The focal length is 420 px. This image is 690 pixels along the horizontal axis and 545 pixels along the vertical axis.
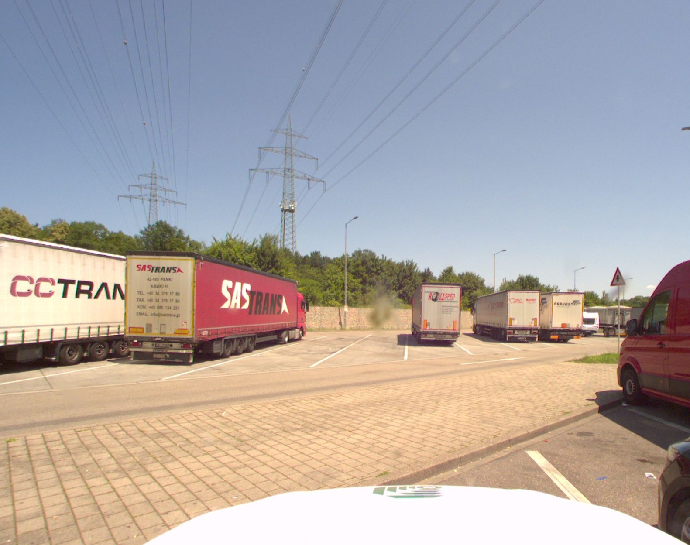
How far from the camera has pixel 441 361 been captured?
1657cm

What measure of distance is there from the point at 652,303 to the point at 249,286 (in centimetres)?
1728

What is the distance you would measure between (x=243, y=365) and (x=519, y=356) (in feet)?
40.2

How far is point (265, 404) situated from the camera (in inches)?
285

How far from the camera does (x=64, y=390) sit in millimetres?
11172

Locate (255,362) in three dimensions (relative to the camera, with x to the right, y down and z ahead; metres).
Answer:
(-3.43, 3.56, 17.12)

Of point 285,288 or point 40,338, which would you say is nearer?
point 40,338

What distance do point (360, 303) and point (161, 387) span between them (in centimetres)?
4439

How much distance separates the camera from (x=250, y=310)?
20.9 m

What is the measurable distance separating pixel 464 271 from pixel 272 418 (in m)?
69.2

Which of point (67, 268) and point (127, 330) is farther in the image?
point (127, 330)

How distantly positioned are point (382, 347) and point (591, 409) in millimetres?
19299

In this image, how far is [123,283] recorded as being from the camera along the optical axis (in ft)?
52.5

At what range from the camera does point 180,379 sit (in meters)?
13.0

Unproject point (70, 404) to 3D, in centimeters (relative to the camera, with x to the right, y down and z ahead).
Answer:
(-523, 256, 872)

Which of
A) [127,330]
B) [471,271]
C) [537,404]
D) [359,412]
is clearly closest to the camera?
[359,412]

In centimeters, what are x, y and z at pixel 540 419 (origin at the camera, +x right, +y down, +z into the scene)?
(291, 215, 575)

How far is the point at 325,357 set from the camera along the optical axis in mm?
19186

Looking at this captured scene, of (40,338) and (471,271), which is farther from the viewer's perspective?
(471,271)

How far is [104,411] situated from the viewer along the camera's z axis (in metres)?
7.86

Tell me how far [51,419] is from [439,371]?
30.9 ft

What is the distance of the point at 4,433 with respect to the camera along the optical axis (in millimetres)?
6396

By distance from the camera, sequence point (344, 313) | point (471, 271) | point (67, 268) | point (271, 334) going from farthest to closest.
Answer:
point (471, 271) → point (344, 313) → point (271, 334) → point (67, 268)
